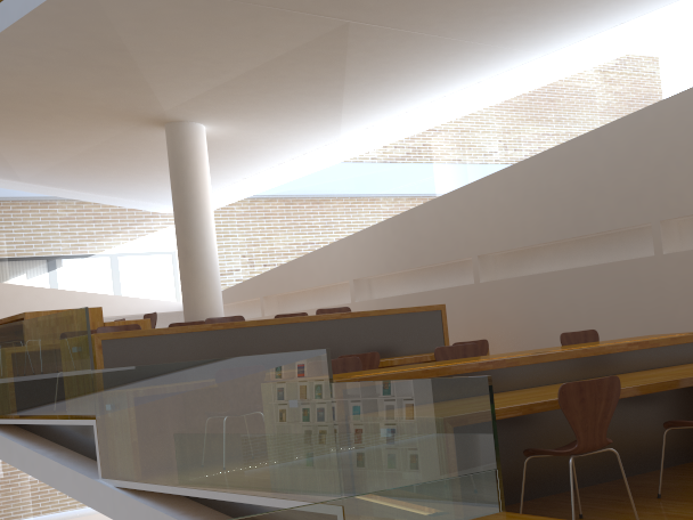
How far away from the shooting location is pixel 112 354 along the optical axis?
23.8 ft

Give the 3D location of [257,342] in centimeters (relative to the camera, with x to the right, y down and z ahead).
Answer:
(-70, 65, 788)

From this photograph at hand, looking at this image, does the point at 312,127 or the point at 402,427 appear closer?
the point at 402,427

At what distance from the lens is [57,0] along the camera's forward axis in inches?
288

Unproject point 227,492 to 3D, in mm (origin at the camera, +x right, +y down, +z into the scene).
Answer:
(-680, 1324, 5711)

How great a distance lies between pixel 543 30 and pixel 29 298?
859 cm

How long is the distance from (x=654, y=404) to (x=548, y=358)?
0.87m

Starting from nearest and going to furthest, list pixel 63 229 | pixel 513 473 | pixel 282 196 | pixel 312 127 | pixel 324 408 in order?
pixel 324 408
pixel 513 473
pixel 312 127
pixel 282 196
pixel 63 229

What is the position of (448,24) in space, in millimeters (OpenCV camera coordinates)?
(795, -1824, 7983)

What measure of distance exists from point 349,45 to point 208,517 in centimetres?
409

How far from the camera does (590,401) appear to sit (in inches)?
174

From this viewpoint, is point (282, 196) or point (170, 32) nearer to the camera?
point (170, 32)

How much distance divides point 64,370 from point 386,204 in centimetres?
461

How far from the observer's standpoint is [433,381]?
428cm

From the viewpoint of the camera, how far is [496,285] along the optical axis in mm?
9463

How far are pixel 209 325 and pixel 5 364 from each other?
208 cm

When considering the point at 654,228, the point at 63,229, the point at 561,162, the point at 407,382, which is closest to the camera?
the point at 407,382

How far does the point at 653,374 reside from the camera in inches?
222

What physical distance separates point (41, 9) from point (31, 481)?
8.28 m

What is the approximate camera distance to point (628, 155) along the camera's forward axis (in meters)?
8.08

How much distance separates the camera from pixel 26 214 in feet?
47.0

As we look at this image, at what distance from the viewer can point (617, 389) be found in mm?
4534

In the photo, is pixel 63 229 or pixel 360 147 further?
pixel 63 229
